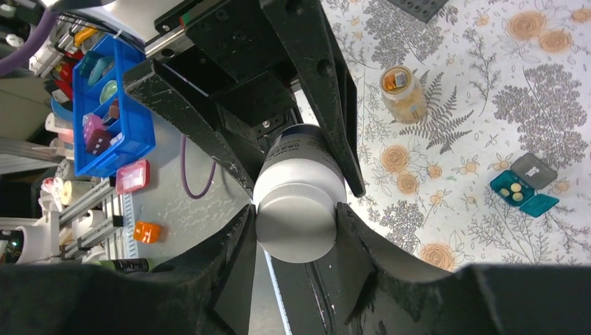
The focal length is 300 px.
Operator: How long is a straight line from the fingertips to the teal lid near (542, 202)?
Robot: 30.7 cm.
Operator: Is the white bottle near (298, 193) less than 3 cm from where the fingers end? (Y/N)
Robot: Y.
